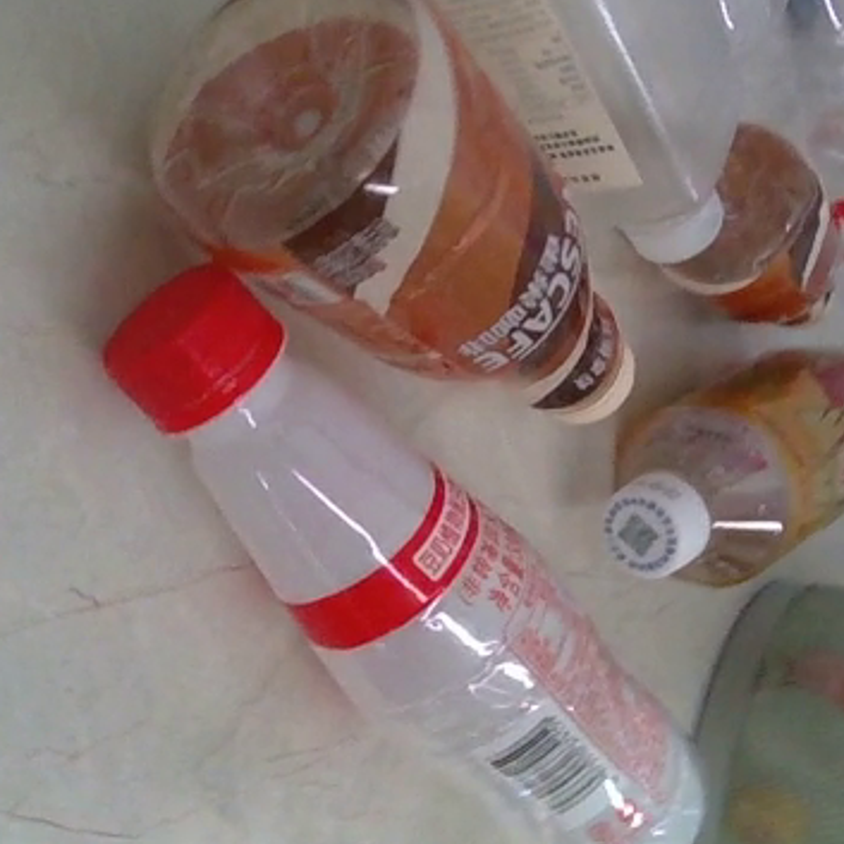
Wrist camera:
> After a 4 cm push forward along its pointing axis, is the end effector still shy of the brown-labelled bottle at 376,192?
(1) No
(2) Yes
(2) Yes
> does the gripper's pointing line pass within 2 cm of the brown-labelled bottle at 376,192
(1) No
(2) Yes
(1) No
